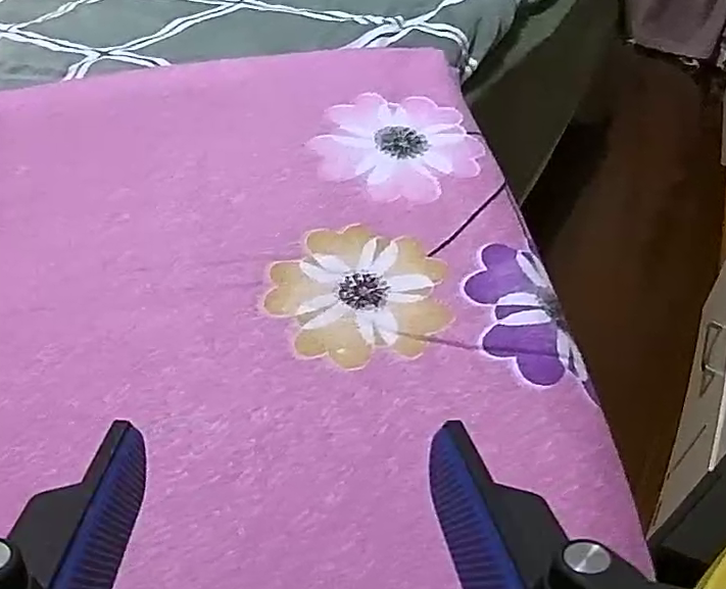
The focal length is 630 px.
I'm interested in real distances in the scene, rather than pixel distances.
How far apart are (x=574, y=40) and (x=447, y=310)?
1.287 meters

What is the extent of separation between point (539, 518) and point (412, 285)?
0.440 ft

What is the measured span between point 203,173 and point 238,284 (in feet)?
0.221

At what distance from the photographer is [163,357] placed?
195 mm

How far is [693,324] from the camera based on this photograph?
4.257 feet

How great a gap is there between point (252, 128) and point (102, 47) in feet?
2.409

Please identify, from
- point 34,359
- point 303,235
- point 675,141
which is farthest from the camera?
point 675,141

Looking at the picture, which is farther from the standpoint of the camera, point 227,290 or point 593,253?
point 593,253

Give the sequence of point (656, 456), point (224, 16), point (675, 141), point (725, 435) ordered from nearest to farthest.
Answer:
point (725, 435) → point (224, 16) → point (656, 456) → point (675, 141)

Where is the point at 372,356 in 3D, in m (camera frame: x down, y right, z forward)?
(0.020, 0.003, 0.198)

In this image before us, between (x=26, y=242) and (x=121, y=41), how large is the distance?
2.536 ft

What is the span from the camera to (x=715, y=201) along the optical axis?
1655 mm

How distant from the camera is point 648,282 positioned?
1.403 m

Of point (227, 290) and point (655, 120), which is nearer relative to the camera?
point (227, 290)

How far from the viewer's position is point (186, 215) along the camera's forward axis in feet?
0.794

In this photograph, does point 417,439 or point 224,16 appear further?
point 224,16

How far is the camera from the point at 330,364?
0.640 ft

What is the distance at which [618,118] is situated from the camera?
6.518 feet

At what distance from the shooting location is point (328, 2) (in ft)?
3.144

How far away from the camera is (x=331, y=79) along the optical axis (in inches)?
12.05

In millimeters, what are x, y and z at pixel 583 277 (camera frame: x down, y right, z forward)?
(-38, 519, 1410)

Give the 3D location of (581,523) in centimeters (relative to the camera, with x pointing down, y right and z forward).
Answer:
(6.2, 6.1, 15.7)

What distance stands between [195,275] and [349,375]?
7.1 cm
